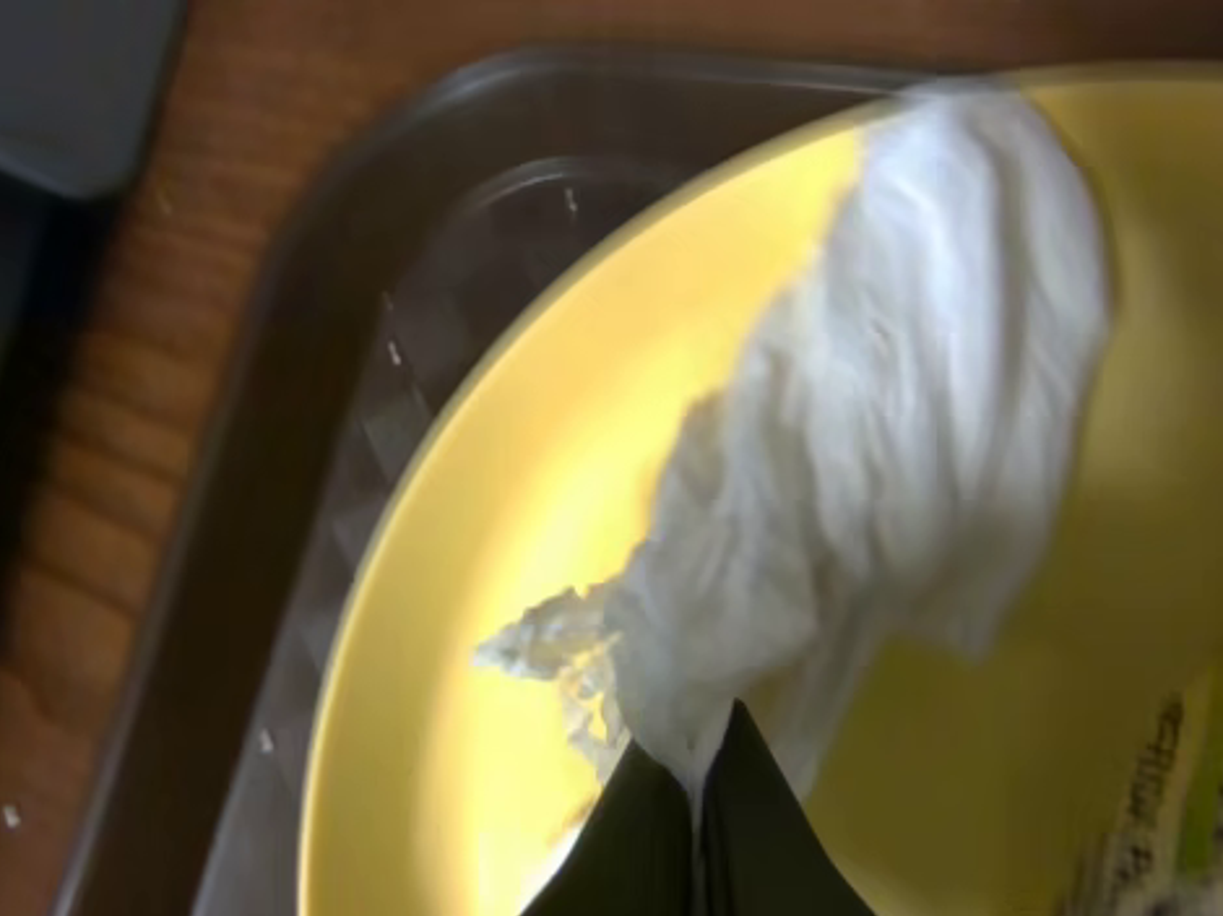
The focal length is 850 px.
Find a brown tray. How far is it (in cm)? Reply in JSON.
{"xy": [498, 173], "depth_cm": 14.5}
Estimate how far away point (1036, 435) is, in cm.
10.1
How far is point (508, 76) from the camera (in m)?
0.148
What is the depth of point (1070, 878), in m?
0.094
